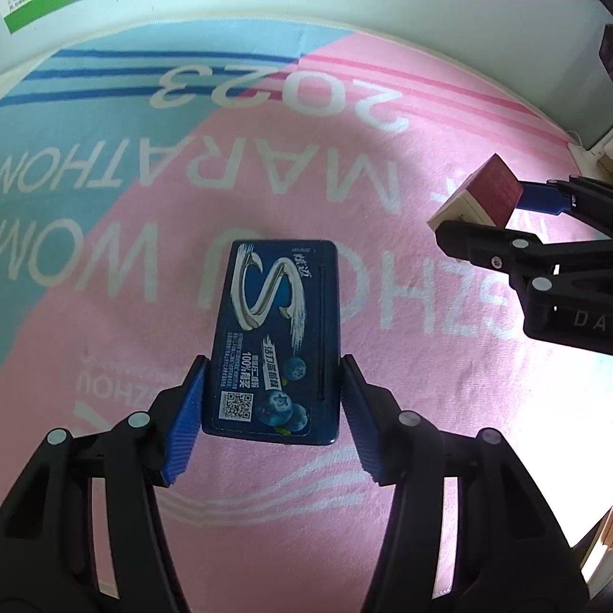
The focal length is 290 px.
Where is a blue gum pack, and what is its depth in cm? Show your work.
Location: (276, 341)
Endpoints: (214, 338), (339, 344)
Apparent span = √((339 − 214)² + (344 − 338)²) = 125 px
Actual span ≈ 4.9 cm
Distance from the camera = focal length × actual span ÷ apparent span = 290 × 4.9 ÷ 125 = 11.4 cm
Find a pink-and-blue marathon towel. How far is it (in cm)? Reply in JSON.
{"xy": [94, 199], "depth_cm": 16.3}
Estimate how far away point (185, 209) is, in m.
0.163
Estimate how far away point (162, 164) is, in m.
0.172
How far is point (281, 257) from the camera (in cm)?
13.0
